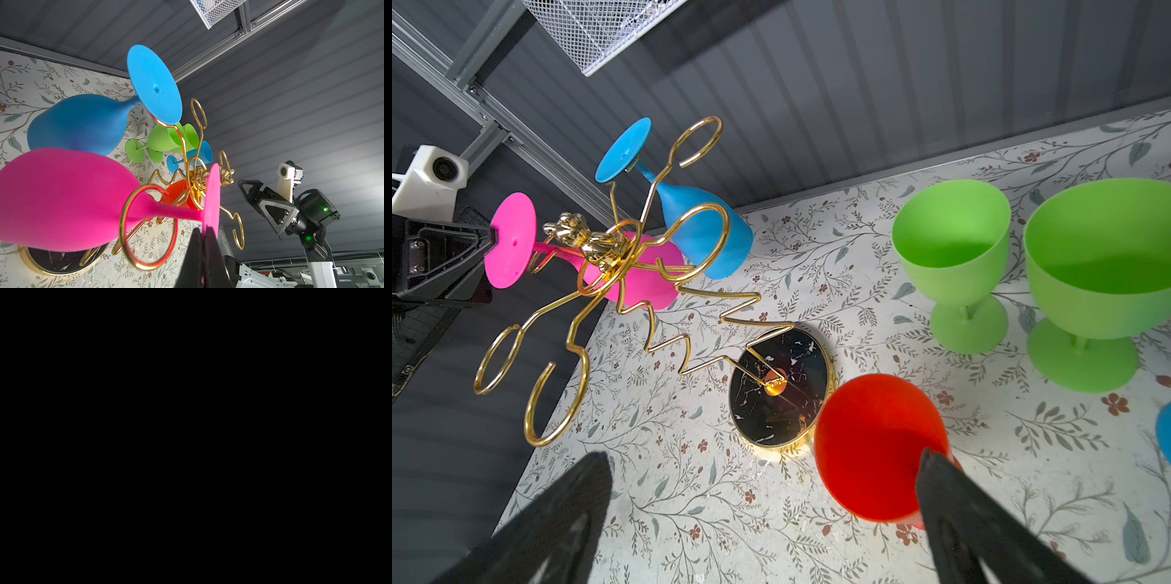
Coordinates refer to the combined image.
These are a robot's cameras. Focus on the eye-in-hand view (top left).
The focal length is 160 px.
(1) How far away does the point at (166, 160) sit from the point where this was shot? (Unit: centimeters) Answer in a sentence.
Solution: The point at (166, 160) lies at roughly 65.3 centimeters from the camera.
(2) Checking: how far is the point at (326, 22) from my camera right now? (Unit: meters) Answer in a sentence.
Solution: The point at (326, 22) appears at a camera distance of 0.572 meters.
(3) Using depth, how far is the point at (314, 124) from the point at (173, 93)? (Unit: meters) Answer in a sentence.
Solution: Going straight from the point at (314, 124) to the point at (173, 93) covers 0.697 meters.
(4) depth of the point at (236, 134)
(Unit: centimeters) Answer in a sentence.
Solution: Looking through the camera, the point at (236, 134) is about 77.2 centimeters away.
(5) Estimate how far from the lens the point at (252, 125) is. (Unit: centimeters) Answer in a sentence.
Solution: The distance from the camera to the point at (252, 125) is 73.6 centimeters.
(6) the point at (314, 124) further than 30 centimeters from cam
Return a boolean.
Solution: true
